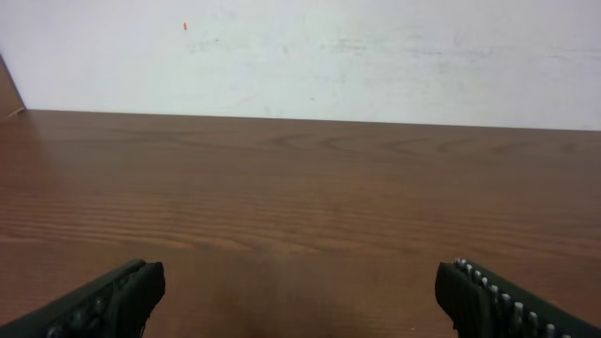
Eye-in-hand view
the white wall at (300, 56) distance to camera	55.5 centimeters
depth to the surface at (216, 202)	38.6 centimeters
direct distance the white wall at (300, 56)–the surface at (217, 273)	41.0 centimeters
estimated depth of the surface at (544, 92)	58.7 centimeters
the surface at (248, 244) depth from viewpoint	32.8 centimeters
depth separation the surface at (217, 273) to the surface at (470, 225)	7.2 centimeters
